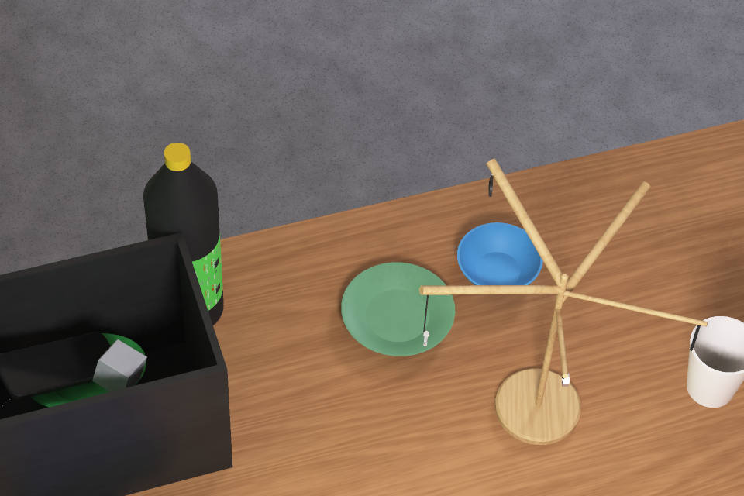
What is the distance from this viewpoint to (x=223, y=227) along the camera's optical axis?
10.577 feet

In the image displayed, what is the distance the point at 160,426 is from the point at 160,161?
129.1cm

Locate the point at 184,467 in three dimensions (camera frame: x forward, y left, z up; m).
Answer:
(2.167, 0.224, -0.262)

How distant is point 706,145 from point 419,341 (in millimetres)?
533

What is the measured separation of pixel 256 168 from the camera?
10.847ft

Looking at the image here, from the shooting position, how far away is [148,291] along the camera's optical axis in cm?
219.4

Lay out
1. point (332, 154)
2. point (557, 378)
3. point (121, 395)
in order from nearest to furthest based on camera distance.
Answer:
point (121, 395)
point (557, 378)
point (332, 154)

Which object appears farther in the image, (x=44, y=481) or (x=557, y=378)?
(x=557, y=378)

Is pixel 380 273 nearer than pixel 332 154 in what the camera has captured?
Yes

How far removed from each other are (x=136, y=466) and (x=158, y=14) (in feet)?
5.159

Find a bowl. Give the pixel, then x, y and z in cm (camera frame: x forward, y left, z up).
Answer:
[498, 256], at (240.2, -16.8, -1.1)

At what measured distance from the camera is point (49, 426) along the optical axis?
200.4 cm

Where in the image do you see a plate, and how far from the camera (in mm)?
(396, 309), 2345 mm

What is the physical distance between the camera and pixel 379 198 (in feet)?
10.742

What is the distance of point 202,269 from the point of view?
2.215 meters

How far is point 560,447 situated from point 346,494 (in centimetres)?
27.2

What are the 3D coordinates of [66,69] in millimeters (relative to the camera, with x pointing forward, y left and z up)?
(3433, 578, 338)

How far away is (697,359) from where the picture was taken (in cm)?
205.3

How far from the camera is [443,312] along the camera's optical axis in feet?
7.653
